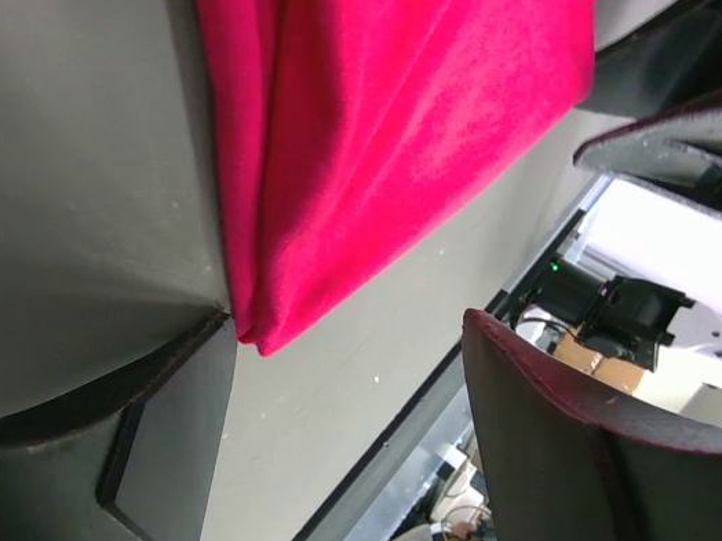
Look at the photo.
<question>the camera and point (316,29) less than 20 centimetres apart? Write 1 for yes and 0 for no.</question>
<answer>1</answer>
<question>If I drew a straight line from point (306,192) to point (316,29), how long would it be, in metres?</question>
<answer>0.036 metres</answer>
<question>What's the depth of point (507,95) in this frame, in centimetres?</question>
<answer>18.7 centimetres</answer>
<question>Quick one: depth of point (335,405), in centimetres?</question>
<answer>28.6 centimetres</answer>
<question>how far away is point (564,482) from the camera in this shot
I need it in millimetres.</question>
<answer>80 millimetres</answer>
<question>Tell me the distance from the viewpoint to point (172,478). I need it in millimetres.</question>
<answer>99 millimetres</answer>
